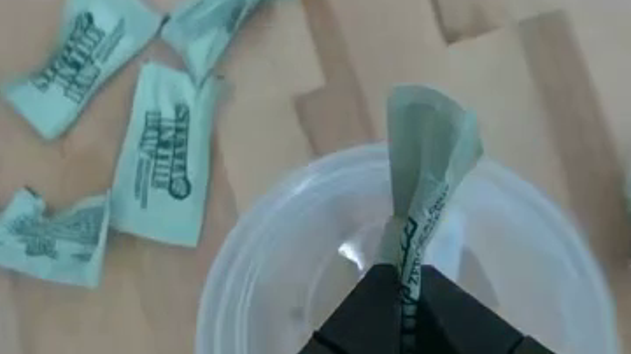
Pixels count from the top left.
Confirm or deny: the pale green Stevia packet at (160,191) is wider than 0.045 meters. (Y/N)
N
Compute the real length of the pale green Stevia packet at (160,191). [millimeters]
60 millimeters
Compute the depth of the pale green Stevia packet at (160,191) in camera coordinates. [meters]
0.204 meters
